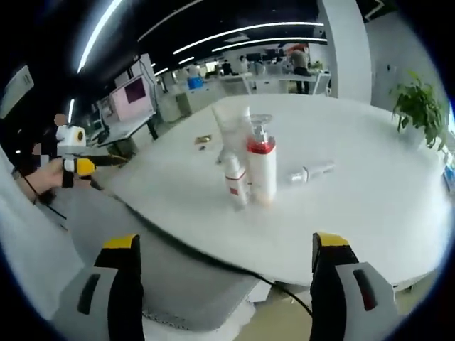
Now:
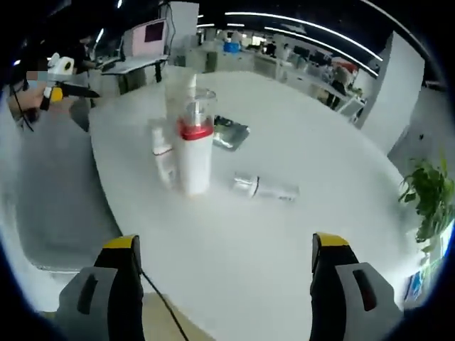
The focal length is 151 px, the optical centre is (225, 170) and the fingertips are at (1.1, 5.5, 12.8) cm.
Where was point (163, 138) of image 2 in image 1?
[238, 163]
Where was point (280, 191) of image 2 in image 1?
[322, 167]
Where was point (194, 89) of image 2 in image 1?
[249, 117]
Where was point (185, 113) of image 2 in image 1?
[255, 136]
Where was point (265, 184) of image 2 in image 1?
[311, 168]
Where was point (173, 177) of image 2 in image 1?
[248, 194]
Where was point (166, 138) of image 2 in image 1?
[240, 162]
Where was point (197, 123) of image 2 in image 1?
[265, 140]
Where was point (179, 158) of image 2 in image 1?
[254, 174]
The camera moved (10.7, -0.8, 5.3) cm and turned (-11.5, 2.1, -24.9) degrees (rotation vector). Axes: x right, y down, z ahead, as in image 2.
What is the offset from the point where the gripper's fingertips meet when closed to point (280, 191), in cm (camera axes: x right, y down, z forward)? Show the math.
In image 1: (322, 167)
Lens distortion: too large to triangulate
Depth ≈ 24.1 cm
Right of the camera ≈ 9.3 cm
Down from the camera ≈ 3.5 cm
From the fingertips = (right, down, depth) - fingertips = (9.3, 3.5, 24.1) - (1.1, 5.5, 12.8) = (8.2, -2.0, 11.3) cm
Between the fingers? no
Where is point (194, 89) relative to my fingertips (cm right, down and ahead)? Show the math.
In image 1: (249, 117)
Lens distortion: too large to triangulate
Depth ≈ 14.9 cm
Right of the camera ≈ -3.5 cm
Down from the camera ≈ -9.2 cm
From the fingertips = (right, down, depth) - fingertips = (-3.5, -9.2, 14.9) - (1.1, 5.5, 12.8) = (-4.6, -14.7, 2.1) cm
Between the fingers? no
